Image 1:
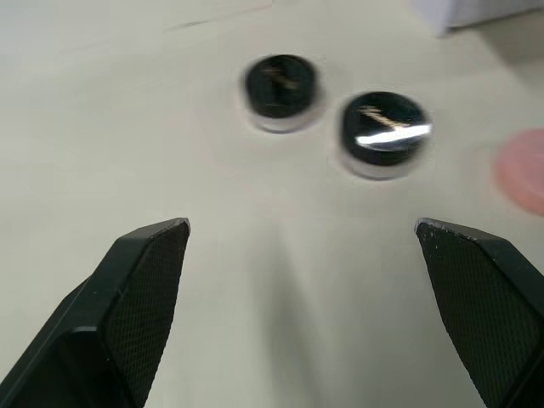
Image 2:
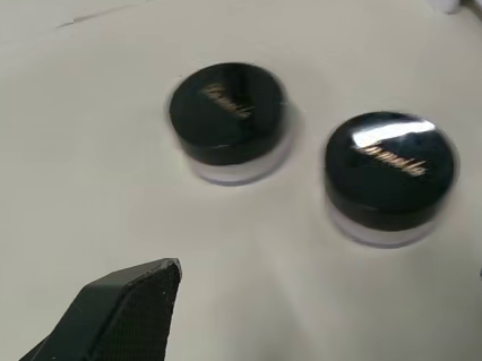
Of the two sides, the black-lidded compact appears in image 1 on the right.
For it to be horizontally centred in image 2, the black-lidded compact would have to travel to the left.
